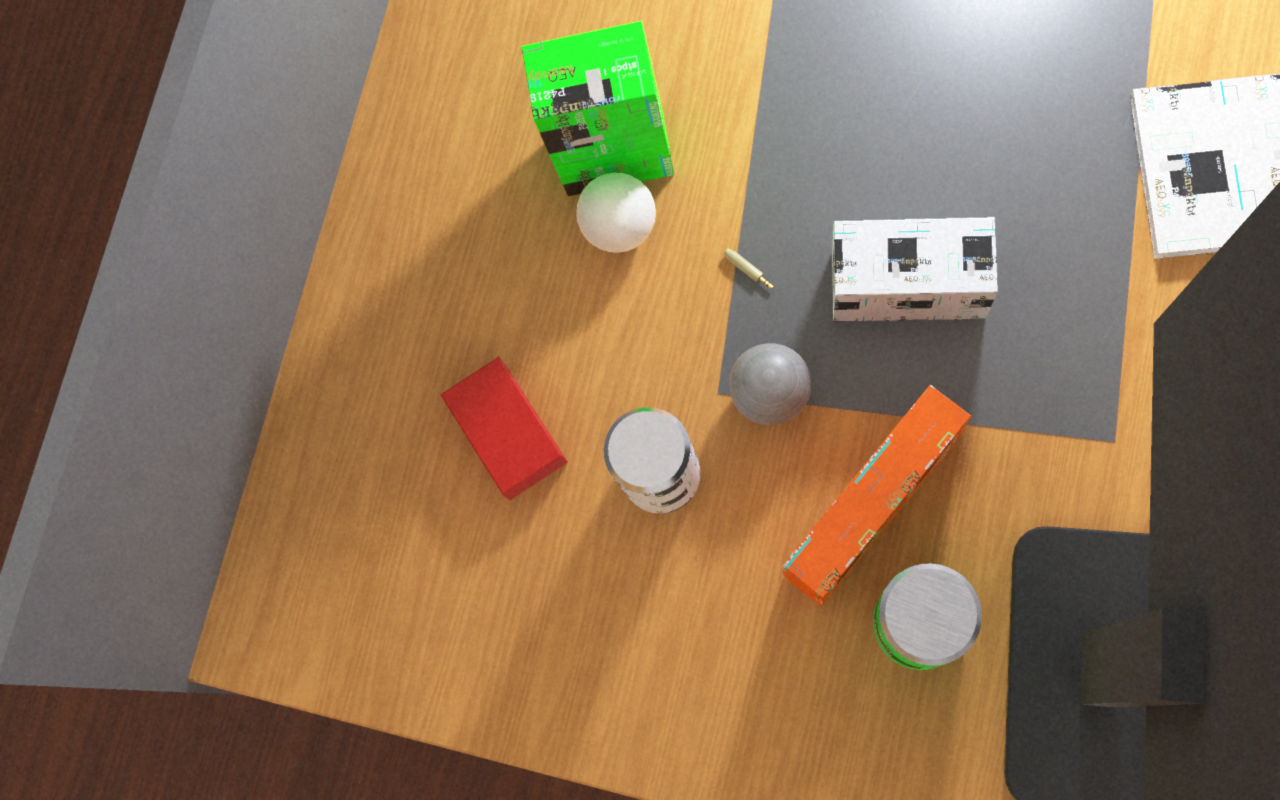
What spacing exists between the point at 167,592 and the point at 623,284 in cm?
44.9

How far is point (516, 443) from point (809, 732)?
0.331 meters

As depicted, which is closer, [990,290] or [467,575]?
[990,290]

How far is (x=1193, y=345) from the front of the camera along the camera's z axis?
38.79 inches

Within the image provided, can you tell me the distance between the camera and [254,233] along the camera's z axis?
1.190 meters

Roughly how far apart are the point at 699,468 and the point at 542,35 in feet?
1.382

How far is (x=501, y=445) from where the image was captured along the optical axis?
123.0cm

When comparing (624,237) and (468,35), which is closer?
(624,237)

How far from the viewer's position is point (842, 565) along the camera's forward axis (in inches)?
44.37

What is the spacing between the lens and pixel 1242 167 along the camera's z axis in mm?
1230

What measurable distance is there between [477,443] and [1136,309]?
55.4cm

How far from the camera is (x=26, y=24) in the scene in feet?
7.082

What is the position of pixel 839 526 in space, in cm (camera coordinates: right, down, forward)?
(15.1, 9.6, 113.3)

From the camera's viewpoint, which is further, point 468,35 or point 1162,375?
point 468,35

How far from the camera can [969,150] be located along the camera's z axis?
1.274 m

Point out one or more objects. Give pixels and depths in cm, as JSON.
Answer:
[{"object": "plug", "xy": [746, 267], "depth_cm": 126.4}]

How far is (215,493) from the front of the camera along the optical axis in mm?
1224

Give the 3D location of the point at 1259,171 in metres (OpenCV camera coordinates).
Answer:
(0.509, -0.188, 1.228)
